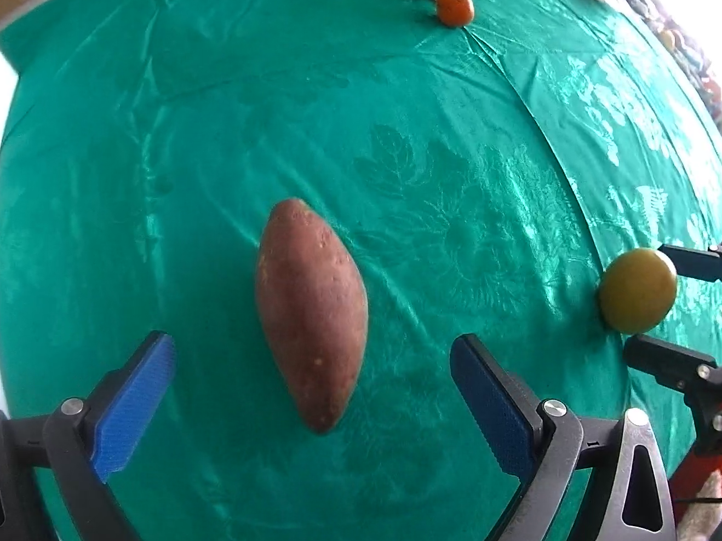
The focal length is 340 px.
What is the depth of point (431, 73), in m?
0.189
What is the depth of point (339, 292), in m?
0.109
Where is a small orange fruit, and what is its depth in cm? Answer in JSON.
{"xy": [453, 4], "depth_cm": 18.8}
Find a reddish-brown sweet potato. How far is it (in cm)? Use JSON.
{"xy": [310, 295], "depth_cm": 10.8}
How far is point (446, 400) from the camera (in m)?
0.128
